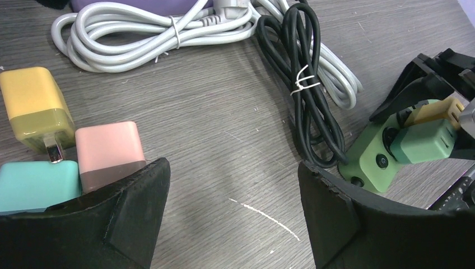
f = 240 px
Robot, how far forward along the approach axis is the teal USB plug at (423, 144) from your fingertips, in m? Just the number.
0.061
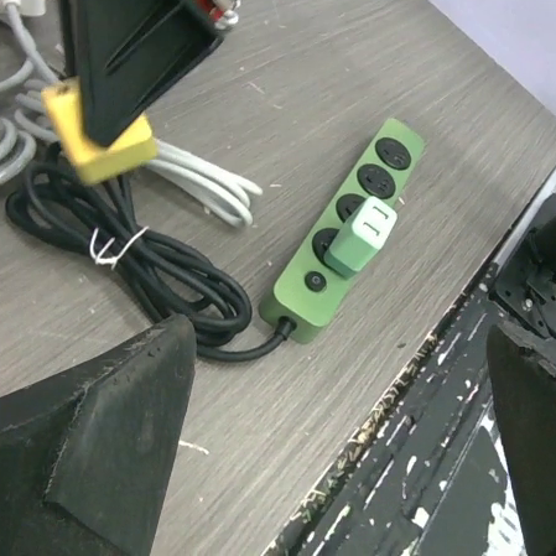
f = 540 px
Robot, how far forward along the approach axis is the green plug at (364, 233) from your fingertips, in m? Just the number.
0.157
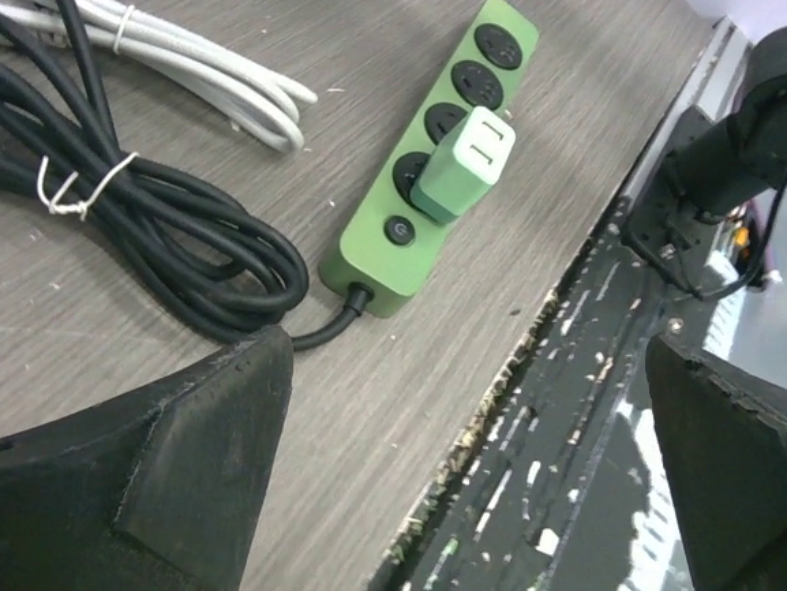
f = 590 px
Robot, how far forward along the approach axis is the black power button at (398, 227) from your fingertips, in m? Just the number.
0.118
